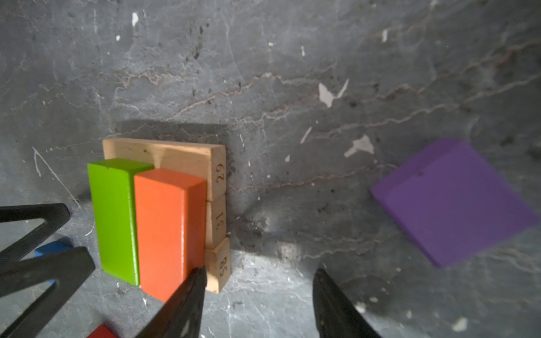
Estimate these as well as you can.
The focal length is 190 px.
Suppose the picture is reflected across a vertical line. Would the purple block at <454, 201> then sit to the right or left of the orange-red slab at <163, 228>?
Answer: left
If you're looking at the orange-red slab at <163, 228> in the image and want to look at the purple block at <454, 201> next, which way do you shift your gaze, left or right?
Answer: right
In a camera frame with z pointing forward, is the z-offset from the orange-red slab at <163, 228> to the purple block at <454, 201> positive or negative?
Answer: negative
